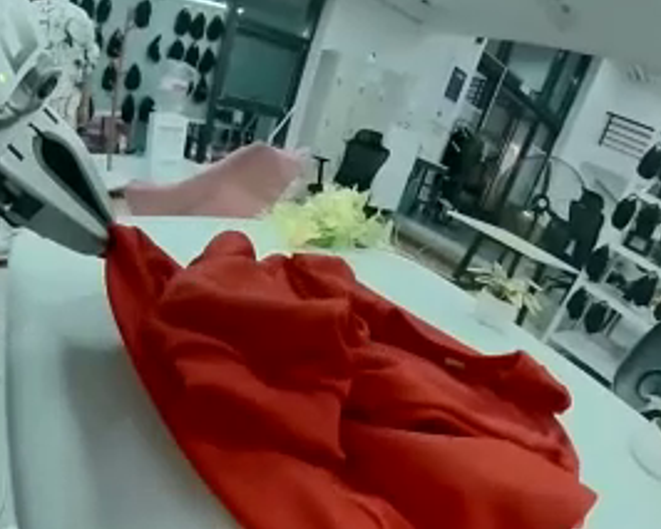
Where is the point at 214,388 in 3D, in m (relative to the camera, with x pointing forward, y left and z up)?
(0.184, 0.061, -0.061)

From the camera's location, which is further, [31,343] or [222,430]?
[31,343]

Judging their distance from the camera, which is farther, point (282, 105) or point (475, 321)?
point (282, 105)

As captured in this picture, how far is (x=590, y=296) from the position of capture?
2.518 metres

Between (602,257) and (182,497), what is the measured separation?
10.112 ft

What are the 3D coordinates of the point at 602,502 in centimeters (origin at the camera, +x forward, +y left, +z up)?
(21.4, -22.4, -17.7)

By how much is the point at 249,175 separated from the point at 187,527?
1.594m

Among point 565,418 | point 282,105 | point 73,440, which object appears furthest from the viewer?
point 282,105

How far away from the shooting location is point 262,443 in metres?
0.176

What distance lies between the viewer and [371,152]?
4062 millimetres

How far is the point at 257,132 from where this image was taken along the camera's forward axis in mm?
4652

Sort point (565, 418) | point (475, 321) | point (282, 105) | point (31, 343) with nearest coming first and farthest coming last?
point (31, 343) → point (565, 418) → point (475, 321) → point (282, 105)

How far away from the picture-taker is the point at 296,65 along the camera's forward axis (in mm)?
4558

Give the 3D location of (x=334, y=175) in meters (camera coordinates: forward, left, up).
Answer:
(4.402, -0.035, 0.998)

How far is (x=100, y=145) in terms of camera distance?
373.4 cm

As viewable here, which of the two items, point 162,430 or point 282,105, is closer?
point 162,430

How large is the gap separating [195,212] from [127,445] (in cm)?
158.4

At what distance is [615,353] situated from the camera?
2721 millimetres

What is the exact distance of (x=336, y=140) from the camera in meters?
4.305

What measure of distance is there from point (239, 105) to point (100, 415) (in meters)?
4.688

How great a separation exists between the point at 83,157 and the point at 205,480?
0.262 m

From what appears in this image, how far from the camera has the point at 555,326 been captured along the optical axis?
2.723 meters

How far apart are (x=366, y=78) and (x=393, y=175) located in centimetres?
120.6
